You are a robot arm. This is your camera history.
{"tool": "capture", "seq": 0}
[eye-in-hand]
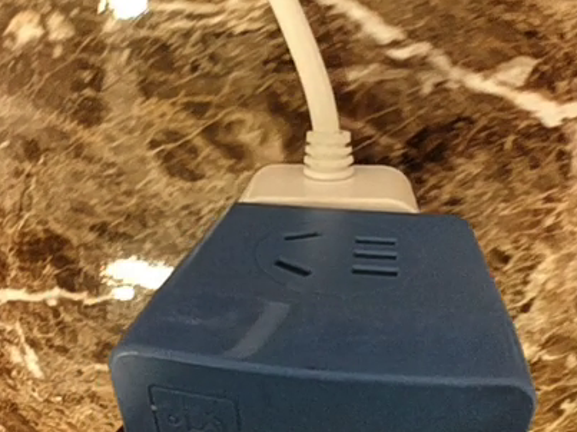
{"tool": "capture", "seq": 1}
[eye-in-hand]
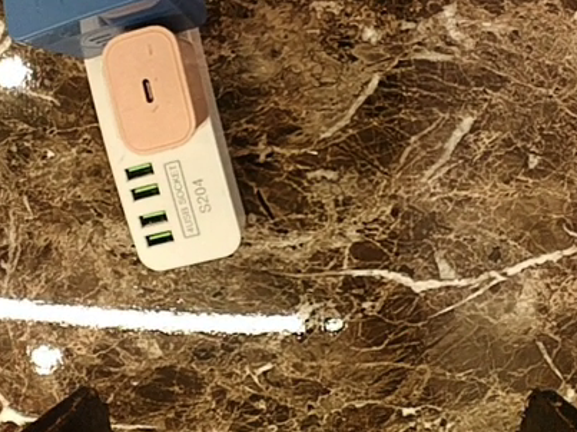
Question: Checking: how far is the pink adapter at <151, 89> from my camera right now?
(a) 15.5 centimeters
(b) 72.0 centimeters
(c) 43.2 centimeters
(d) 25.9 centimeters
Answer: a

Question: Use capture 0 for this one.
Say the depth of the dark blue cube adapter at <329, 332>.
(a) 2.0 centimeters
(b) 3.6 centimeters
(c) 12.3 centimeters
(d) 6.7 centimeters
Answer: d

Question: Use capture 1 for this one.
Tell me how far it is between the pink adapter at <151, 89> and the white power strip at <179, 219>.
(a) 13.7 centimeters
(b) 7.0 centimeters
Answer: b

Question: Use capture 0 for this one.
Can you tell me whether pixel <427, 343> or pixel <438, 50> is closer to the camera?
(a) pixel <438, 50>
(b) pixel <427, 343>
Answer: b

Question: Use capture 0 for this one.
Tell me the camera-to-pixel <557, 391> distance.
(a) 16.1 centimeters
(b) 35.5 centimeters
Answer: a

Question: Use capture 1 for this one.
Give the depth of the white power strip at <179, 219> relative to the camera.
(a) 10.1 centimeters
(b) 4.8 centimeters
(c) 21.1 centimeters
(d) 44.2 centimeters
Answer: c

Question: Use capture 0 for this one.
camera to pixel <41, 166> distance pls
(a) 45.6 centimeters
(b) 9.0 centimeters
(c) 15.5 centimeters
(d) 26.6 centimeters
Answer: c

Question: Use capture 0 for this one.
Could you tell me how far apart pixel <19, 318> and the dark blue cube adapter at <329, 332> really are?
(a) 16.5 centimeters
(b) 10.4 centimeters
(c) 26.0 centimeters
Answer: a

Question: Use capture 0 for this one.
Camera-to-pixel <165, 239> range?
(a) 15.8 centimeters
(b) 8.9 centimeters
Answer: a

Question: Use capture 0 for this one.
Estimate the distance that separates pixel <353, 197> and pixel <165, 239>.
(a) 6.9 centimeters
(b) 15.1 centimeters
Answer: a

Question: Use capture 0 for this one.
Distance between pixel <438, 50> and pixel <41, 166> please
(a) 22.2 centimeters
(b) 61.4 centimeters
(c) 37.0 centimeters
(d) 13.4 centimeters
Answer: d

